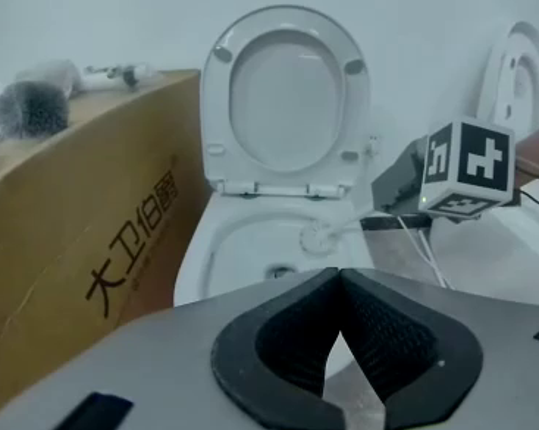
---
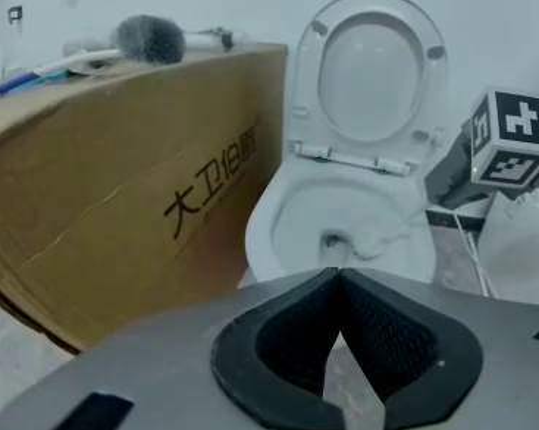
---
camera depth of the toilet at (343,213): 60.8cm
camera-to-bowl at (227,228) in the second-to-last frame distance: 53.7cm
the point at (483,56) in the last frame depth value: 36.8cm
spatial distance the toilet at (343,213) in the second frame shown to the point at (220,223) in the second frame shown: 32.8cm
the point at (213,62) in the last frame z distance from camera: 33.8cm
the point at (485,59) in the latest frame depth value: 37.1cm
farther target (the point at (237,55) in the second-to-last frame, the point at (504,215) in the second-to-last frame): The point at (504,215) in the second-to-last frame
